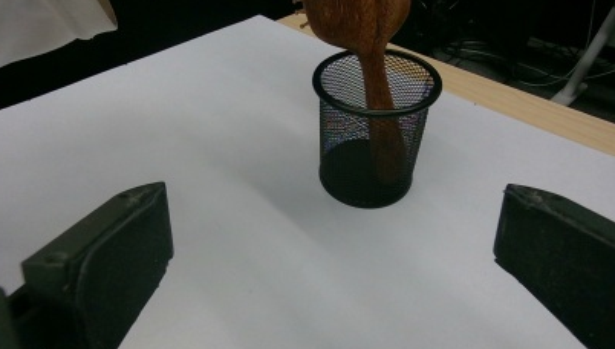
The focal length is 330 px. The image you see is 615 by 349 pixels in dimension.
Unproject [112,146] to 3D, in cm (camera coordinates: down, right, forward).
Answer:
(-3.0, -20.6, 34.6)

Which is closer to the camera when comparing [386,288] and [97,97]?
[386,288]

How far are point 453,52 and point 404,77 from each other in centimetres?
172.3

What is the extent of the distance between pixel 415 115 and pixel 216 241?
0.174 meters

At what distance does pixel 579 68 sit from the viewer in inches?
52.16

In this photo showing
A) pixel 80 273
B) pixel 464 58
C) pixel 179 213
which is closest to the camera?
pixel 80 273

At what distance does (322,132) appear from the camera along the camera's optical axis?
0.846ft

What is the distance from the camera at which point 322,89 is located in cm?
22.7

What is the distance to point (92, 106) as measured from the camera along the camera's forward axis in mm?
399

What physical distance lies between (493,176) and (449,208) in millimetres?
60

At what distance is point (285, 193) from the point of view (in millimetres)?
292

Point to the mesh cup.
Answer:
[377, 127]

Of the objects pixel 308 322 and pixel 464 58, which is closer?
pixel 308 322

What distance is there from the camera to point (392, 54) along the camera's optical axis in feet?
0.852

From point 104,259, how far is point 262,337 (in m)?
0.175

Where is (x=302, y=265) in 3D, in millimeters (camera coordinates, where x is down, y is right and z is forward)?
(66, -4, 243)

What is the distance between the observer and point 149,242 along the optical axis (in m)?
0.073

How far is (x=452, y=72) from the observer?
0.463 metres
